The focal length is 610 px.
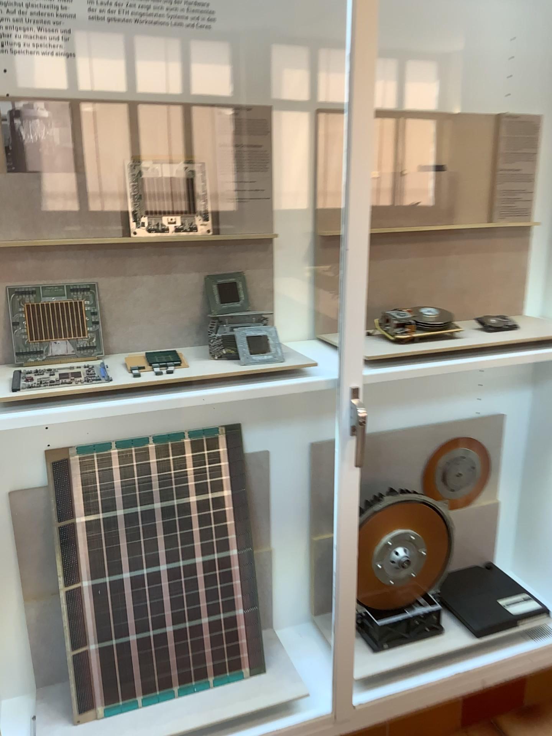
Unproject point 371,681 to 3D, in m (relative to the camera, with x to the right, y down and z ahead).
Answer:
(0.28, 0.94, 1.79)

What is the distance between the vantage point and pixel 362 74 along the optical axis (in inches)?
52.8

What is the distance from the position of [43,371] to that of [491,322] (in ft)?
4.06

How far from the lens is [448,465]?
2.04 m

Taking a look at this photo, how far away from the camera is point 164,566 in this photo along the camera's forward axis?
1.68 metres

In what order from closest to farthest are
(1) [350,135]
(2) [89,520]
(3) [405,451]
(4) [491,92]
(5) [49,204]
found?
(1) [350,135]
(5) [49,204]
(2) [89,520]
(4) [491,92]
(3) [405,451]

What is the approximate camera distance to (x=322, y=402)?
186cm

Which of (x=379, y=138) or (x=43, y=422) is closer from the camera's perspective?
(x=43, y=422)

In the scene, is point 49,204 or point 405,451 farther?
point 405,451

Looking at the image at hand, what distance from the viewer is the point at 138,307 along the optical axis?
5.10ft

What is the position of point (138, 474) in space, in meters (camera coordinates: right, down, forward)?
(-0.37, 0.31, 1.66)

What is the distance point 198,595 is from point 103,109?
128cm

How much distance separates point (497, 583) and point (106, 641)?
4.19 feet

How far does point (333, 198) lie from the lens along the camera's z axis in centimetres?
166

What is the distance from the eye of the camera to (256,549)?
1.82 metres

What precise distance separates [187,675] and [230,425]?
0.69 m

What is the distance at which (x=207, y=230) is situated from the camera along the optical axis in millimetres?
1440

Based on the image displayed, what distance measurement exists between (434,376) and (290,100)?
0.94 metres

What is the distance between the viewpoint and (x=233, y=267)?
1.61m

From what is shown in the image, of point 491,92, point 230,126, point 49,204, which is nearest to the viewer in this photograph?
point 49,204

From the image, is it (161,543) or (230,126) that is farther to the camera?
(161,543)

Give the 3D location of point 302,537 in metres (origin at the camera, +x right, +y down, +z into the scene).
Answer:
(0.08, 0.56, 1.93)

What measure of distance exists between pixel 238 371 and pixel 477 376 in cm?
96
